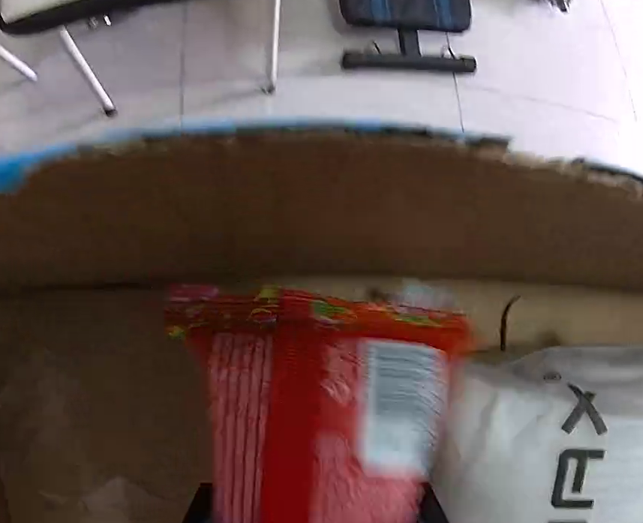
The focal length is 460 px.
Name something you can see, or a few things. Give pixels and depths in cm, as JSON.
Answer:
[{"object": "red packet", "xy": [308, 456], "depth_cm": 9.5}]

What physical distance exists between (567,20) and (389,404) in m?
1.38

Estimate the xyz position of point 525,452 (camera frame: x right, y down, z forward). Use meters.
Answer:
(0.053, 0.046, 0.102)

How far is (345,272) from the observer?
13.9cm

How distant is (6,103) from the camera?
82.9 centimetres

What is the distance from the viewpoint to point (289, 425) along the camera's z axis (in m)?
0.10

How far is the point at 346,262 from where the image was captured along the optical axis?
0.411 ft

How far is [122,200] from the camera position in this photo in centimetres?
6.6

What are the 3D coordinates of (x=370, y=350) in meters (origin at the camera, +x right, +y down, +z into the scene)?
(0.011, 0.020, 0.105)

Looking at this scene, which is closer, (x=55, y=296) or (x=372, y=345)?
(x=372, y=345)

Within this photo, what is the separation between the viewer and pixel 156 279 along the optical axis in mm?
139

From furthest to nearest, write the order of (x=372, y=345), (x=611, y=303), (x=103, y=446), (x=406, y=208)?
(x=611, y=303)
(x=103, y=446)
(x=372, y=345)
(x=406, y=208)

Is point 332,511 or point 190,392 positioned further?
point 190,392

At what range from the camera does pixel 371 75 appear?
94.0cm

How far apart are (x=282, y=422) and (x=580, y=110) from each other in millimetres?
1227

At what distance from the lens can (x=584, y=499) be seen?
95mm

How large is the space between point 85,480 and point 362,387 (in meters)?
0.12

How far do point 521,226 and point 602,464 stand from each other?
0.217 feet
